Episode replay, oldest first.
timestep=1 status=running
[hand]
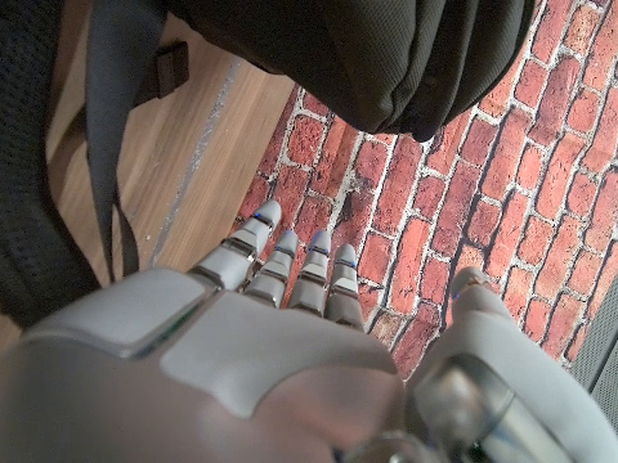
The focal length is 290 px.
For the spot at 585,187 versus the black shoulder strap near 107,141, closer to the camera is the black shoulder strap near 107,141.
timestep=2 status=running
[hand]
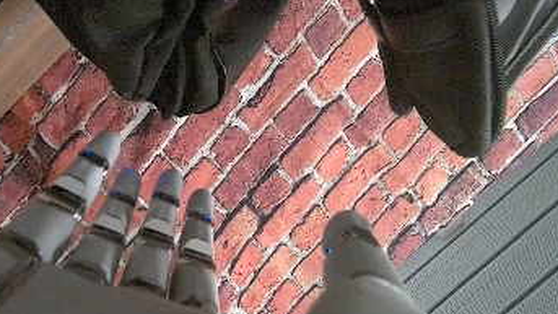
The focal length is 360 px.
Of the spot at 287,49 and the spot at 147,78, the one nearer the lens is the spot at 147,78.
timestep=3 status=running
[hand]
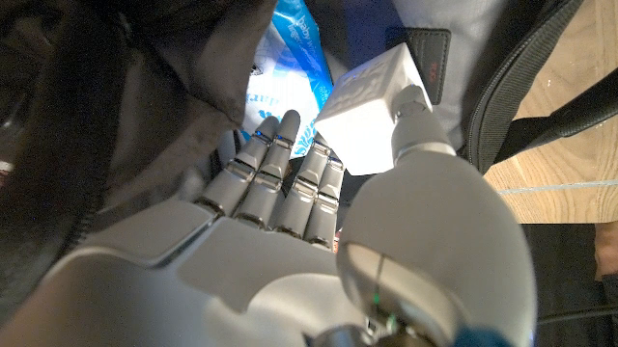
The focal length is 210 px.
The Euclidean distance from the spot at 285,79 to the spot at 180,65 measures 9 cm.
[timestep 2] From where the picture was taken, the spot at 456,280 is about 168 cm away.
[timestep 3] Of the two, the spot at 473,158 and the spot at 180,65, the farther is the spot at 473,158.
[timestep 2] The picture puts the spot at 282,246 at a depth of 83 cm.
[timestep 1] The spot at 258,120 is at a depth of 45 cm.
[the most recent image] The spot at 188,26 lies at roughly 11 cm from the camera.
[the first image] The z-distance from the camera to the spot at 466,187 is 57 cm.
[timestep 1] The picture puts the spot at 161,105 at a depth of 23 cm.
